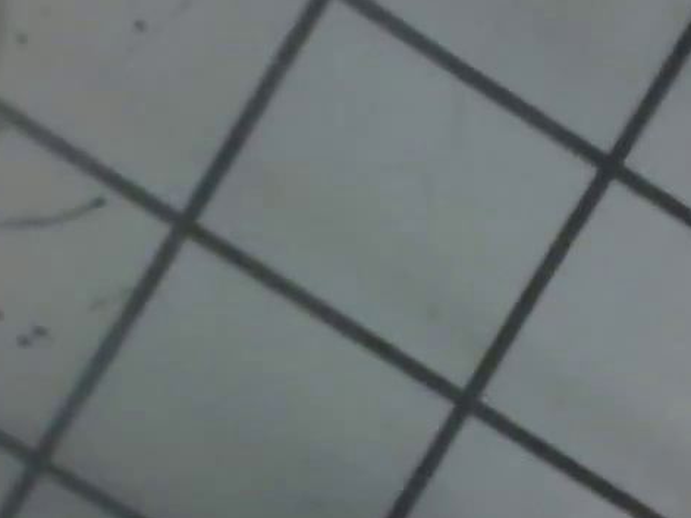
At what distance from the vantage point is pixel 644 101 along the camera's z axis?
0.19 meters

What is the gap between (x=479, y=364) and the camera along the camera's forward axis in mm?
192

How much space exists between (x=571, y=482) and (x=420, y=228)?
0.04 meters

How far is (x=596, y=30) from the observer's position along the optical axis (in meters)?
0.19

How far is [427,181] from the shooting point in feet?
0.63

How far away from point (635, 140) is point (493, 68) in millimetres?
23

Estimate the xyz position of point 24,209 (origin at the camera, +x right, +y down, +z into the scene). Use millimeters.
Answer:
(-45, -7, 187)

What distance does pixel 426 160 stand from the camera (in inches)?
7.51

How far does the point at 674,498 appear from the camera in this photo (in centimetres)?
19.5

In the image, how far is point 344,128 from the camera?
0.19m

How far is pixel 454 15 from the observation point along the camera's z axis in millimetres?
191

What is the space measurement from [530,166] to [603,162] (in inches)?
0.42

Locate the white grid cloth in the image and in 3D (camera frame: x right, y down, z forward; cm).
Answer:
[275,394], at (-1.0, 1.9, 19.0)

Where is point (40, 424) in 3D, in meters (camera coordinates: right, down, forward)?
(-0.043, 0.023, 0.188)
